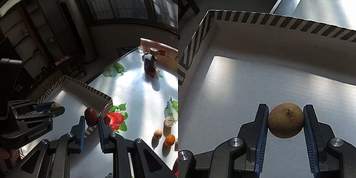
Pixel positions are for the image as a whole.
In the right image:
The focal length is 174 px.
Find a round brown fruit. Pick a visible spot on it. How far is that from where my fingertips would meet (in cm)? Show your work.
Where the fingertips would meet: pixel (284, 114), depth ≈ 13.1 cm
Round brown fruit: pixel (286, 120), depth ≈ 10.7 cm
Ahead = object depth − fingertip depth = 10.7 − 13.1 = -2.4 cm
Right of the fingertips ≈ 0.1 cm
Down from the fingertips ≈ -0.2 cm
Straight-line distance = √(ahead² + right² + down²) = √((-2.4)² + 0.1² + (-0.2)²) = 2.4 cm
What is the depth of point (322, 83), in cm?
19.6
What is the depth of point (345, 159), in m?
0.066
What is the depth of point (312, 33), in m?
0.205
